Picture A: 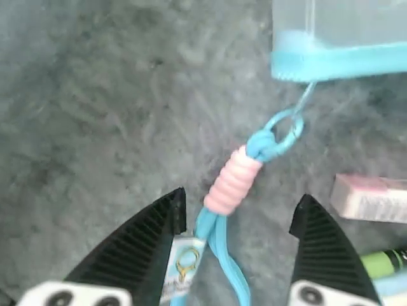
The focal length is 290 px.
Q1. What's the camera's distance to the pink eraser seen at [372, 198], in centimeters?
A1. 13.3cm

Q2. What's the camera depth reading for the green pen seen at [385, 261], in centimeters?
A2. 15.0cm

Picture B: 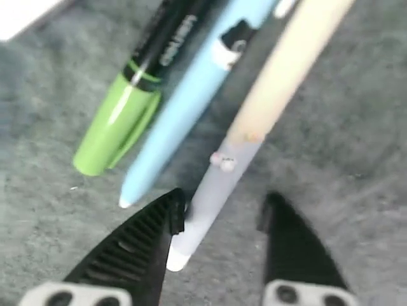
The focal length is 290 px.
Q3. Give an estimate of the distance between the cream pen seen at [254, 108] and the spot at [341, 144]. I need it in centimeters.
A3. 3.6cm

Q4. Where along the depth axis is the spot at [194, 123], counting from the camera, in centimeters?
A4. 9.8cm

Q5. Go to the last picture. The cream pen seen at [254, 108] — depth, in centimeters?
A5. 9.5cm

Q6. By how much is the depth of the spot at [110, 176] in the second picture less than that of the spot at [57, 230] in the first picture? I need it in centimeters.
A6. 3.4cm

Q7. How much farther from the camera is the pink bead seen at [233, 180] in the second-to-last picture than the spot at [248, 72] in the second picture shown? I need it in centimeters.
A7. 4.3cm

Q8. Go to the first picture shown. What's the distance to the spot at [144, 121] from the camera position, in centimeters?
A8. 13.4cm

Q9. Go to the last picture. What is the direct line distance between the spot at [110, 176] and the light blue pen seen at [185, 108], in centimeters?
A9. 4.9cm

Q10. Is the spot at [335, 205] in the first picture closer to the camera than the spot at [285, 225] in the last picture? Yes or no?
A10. No

